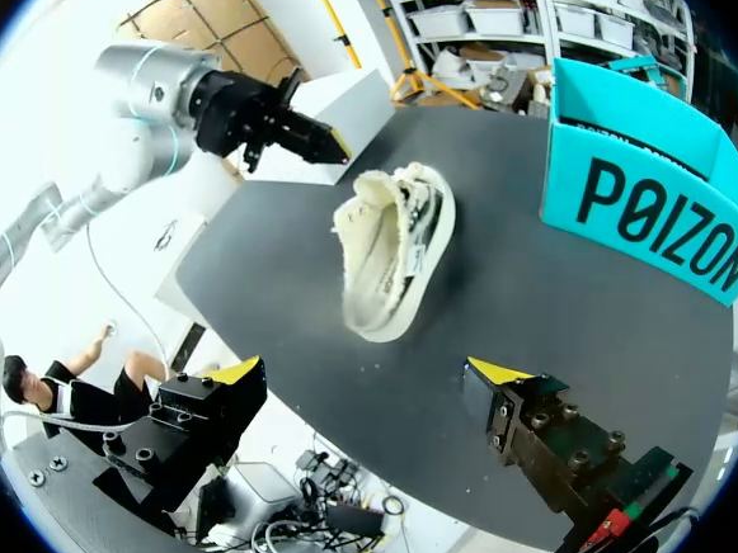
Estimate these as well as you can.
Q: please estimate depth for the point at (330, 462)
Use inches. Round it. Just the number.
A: 31
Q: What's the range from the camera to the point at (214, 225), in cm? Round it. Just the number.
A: 65
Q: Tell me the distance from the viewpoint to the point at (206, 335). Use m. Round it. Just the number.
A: 1.50
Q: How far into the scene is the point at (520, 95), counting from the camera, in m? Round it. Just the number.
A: 1.20
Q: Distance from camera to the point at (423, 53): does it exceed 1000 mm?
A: yes
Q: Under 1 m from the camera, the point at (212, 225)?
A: yes
